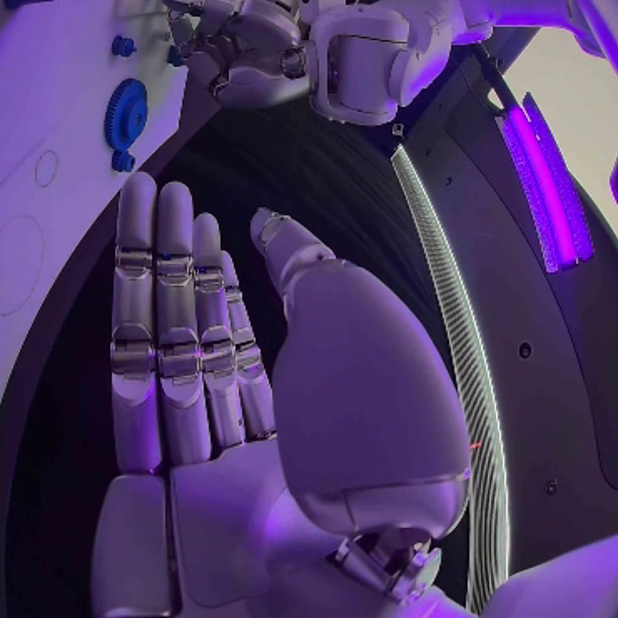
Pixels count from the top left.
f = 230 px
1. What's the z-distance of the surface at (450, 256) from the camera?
around 148.6 centimeters
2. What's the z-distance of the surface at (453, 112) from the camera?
around 159.3 centimeters
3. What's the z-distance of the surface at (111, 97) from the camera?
around 11.9 centimeters
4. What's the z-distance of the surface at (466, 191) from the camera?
around 141.8 centimeters
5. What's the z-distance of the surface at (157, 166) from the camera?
around 30.5 centimeters
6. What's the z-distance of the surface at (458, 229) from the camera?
around 145.6 centimeters
